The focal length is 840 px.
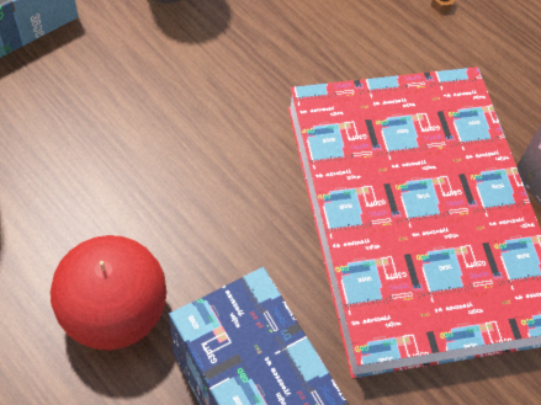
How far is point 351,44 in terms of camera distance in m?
0.74

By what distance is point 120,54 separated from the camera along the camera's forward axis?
2.365 feet

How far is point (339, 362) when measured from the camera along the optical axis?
1.955 feet

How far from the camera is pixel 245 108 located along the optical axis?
2.297 feet

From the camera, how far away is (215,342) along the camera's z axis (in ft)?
1.70

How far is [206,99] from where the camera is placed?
2.306ft

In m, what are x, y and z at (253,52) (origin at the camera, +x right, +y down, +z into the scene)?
(-0.015, -0.131, 0.731)

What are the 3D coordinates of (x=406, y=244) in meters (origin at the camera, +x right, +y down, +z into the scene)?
(0.099, 0.031, 0.614)

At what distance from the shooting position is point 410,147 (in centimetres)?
65.6

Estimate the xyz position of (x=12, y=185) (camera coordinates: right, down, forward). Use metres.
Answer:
(-0.198, -0.013, 0.651)

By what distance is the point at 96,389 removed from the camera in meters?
0.58

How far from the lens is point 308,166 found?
2.145ft
